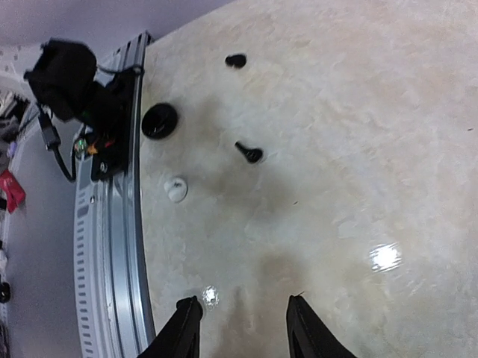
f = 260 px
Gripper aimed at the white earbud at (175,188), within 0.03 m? No.
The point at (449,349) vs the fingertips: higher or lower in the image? Lower.
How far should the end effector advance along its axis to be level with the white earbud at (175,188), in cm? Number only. 16.7
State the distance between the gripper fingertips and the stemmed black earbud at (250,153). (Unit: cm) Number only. 16.3
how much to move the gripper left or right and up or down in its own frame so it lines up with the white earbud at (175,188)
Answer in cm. 6.6 left, 3.0 down
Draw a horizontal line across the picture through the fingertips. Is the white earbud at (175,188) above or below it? Above.
